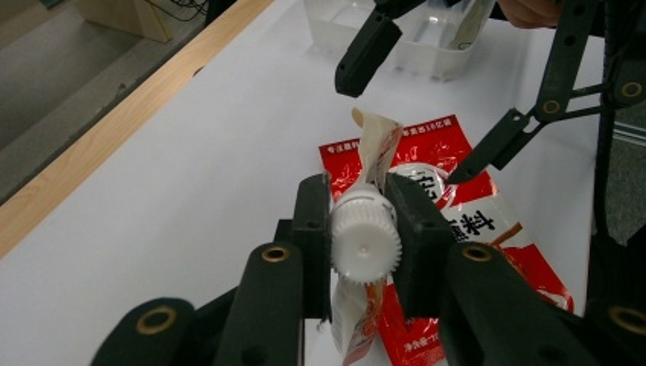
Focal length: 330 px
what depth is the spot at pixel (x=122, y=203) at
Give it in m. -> 0.351 m.
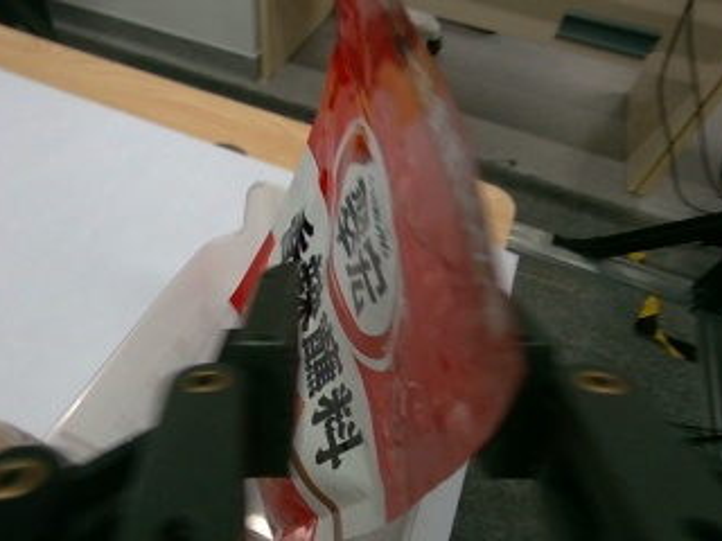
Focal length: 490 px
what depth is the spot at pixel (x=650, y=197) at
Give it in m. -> 1.400 m.
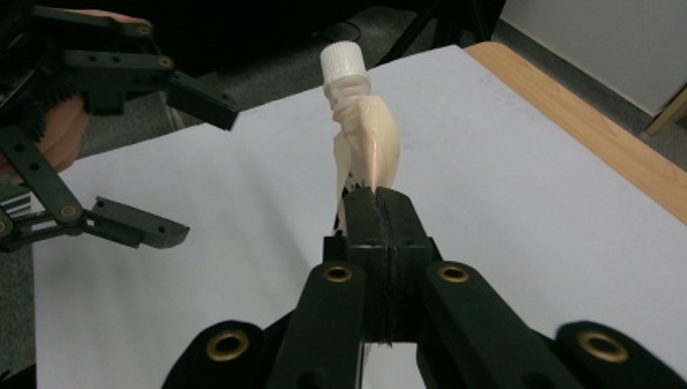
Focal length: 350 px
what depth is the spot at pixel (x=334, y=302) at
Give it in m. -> 0.061 m.
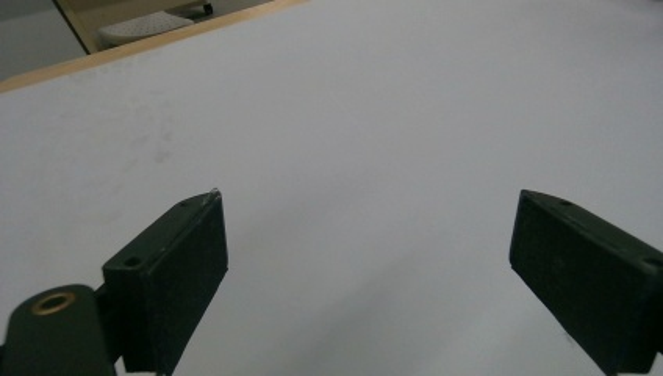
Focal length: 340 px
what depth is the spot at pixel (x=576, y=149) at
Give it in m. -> 0.221 m.
